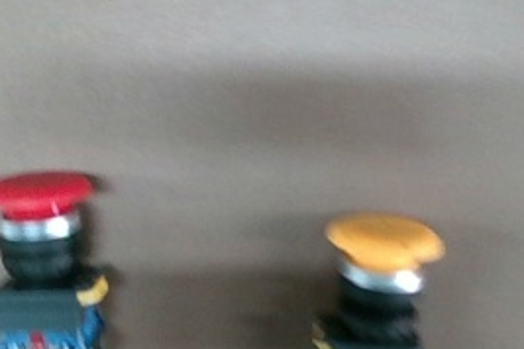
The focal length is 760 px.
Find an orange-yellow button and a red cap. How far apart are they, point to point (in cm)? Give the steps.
Orange-yellow button: at (375, 242), depth ≈ 26.5 cm
Red cap: at (32, 197), depth ≈ 26.2 cm
Gap in the image plane ≈ 12.0 cm
Depth gap = 26.5 − 26.2 = 0.3 cm
Distance = √(gap in the image plane² + depth gap²) = √(12.0² + 0.3²) = 12.0 cm
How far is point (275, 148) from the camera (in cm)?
28.9
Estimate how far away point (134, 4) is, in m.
0.284
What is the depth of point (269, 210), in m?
0.292
